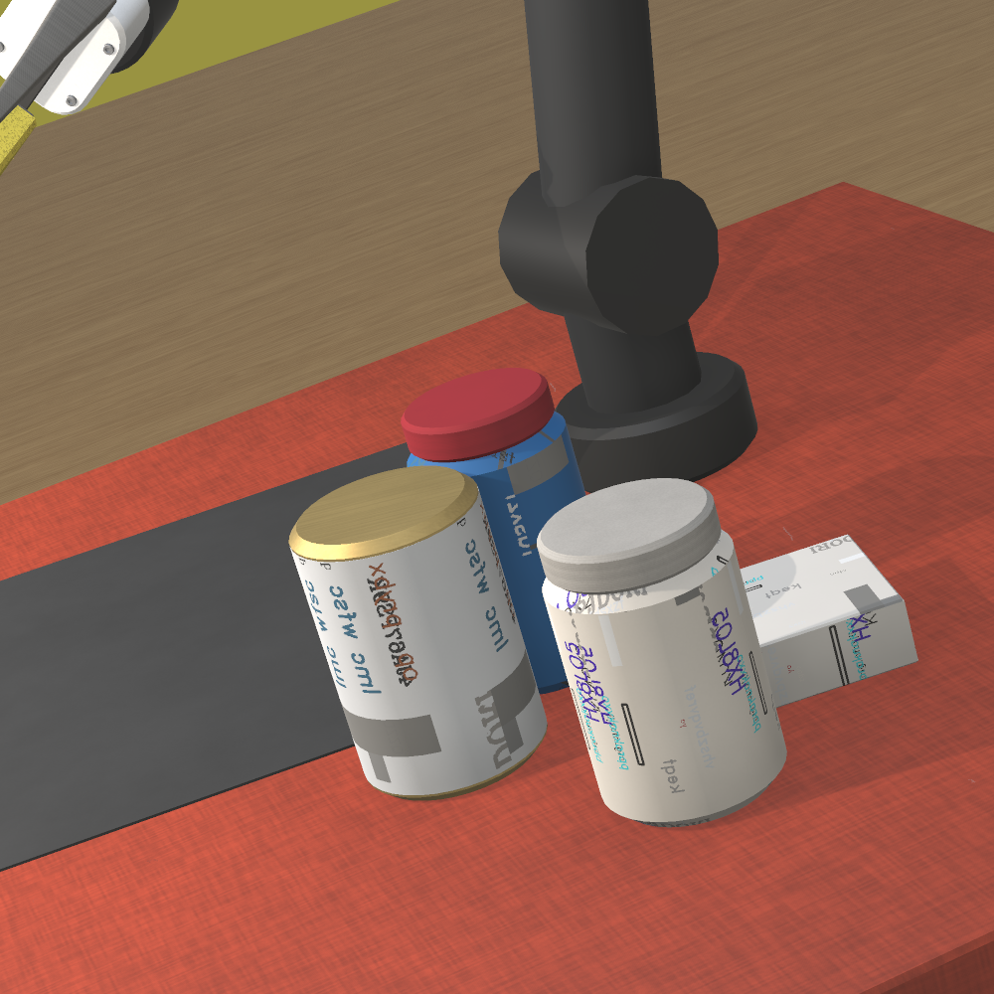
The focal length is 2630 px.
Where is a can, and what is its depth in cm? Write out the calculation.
Position in the image: (419, 632)
Edge pixels: (370, 476), (473, 790)
Span in the image = sqrt((473 - 370)^2 + (790 - 476)^2) = 330 px
True span ≈ 12.6 cm
Depth = focal length * true span / span in the image = 2630 * 12.6 / 330 = 100.4 cm
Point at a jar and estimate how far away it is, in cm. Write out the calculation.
Position in the image: (661, 652)
Edge pixels: (614, 486), (709, 820)
Span in the image = sqrt((709 - 614)^2 + (820 - 486)^2) = 347 px
True span ≈ 12.2 cm
Depth = focal length * true span / span in the image = 2630 * 12.2 / 347 = 92.5 cm
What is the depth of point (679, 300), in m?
1.19
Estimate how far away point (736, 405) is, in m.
1.22
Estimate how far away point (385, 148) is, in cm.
456.1
